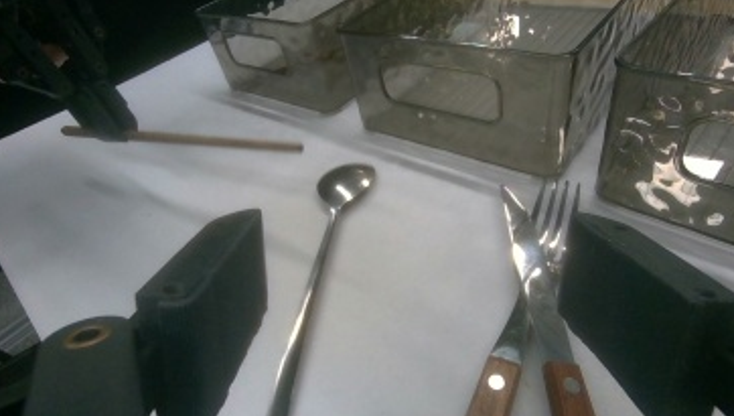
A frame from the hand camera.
Prompt: Depth to the point at x=455, y=183, please.
Response: Somewhere near 27 cm.

Prompt: Find the distance between the spoon at pixel x=313, y=268 and the camera.
Response: Roughly 24 cm.

Prompt: Assess if the point at x=343, y=319 is at a larger distance from the camera than the point at x=593, y=248. Answer yes or no.
Response: yes

Prompt: In terms of distance to the camera, which is greater: the point at x=347, y=31 or the knife at pixel x=536, y=299?
Response: The point at x=347, y=31 is further away.

Prompt: From the camera's point of view, is the point at x=331, y=13 or the point at x=19, y=179 farther away?
Response: It would be the point at x=19, y=179.

Prompt: What is the Euclidean distance between the point at x=593, y=248 and the spoon at pixel x=313, y=268?
Response: Around 17 cm, point to point.

Prompt: From the camera, how far is the point at x=591, y=27?
Response: I'd say 39 cm.

